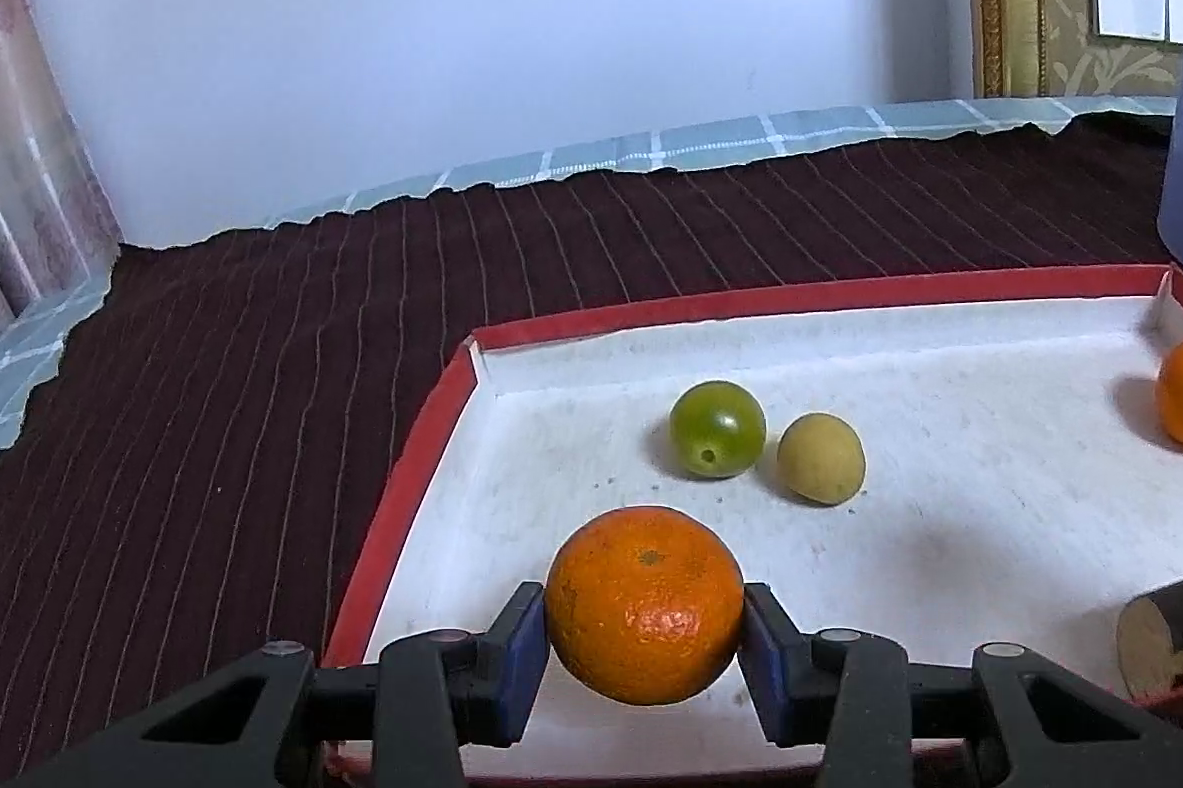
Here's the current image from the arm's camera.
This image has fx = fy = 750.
Is the yellow-green fruit @ x=819, y=452 narrow enough to go between the gripper's fingers at their full opening of 4.6 cm?
Answer: Yes
In which direction, left or right, would the yellow-green fruit @ x=819, y=452 need to slide to be horizontally centred in this wrist-camera image?
Answer: Left
Quick check: is the round green fruit @ x=719, y=425 more than 2 cm wide?
Answer: Yes
